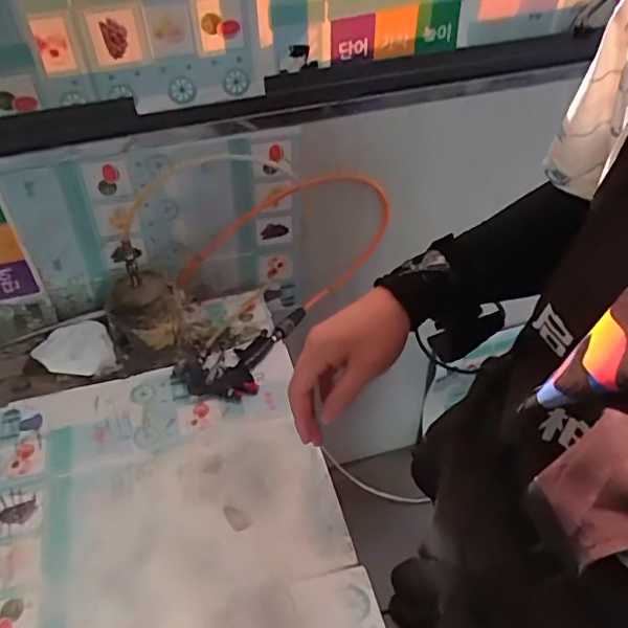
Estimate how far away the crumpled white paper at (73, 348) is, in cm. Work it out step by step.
Opposite edges: (30, 353), (115, 353)
Real span ≈ 14.4 cm
Span in pixels = 115 - 30 = 85 px
Focal length ≈ 580 px
Distance from the camera = focal length × real span / span in pixels = 580 × 14.4 / 85 = 98.3 cm
